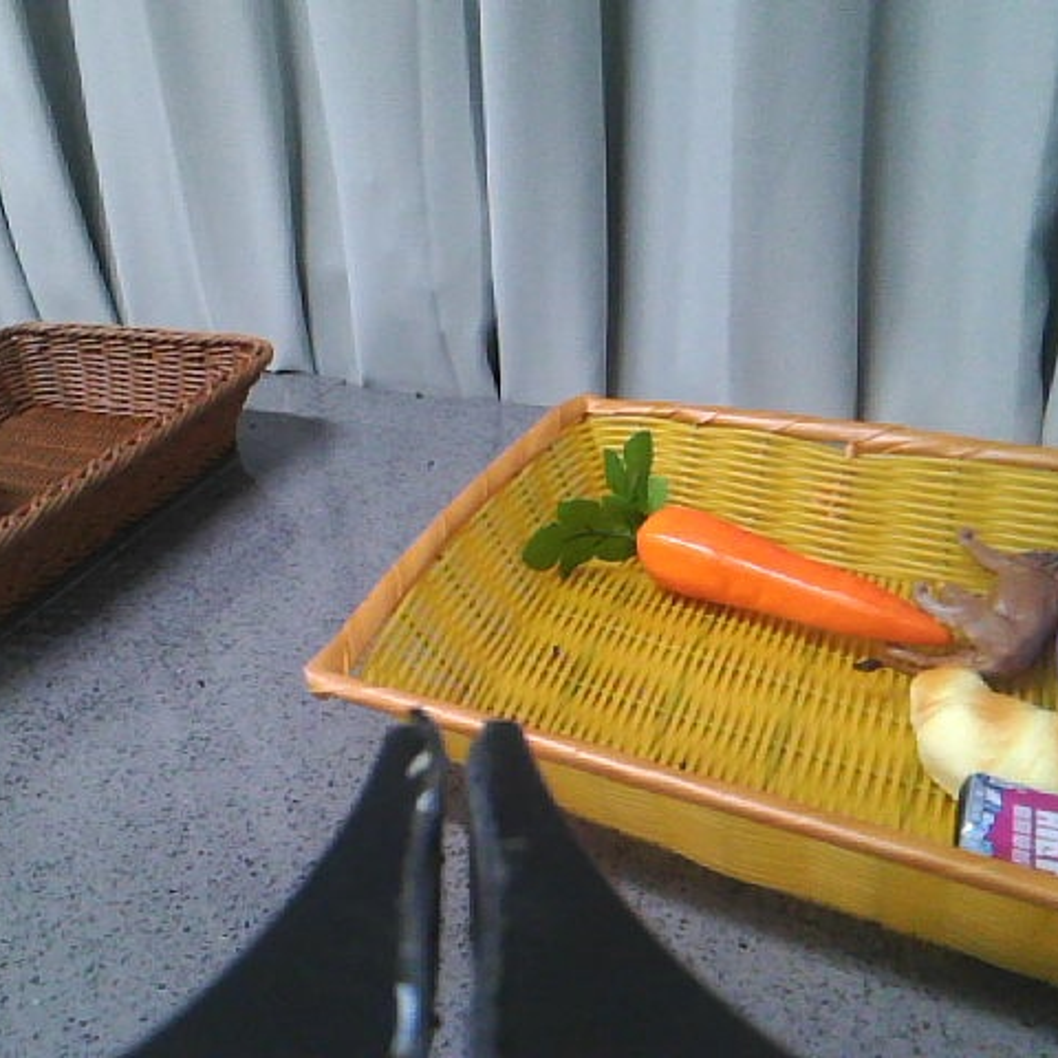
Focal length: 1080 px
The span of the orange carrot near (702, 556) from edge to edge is 3.0cm.
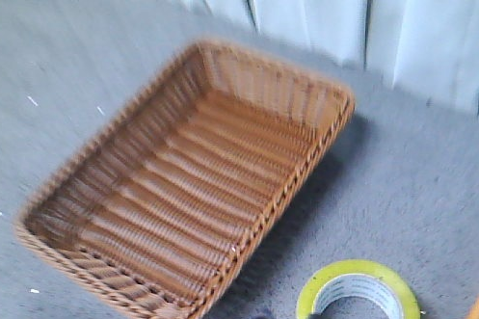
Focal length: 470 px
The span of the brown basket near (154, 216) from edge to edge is 33.1cm.
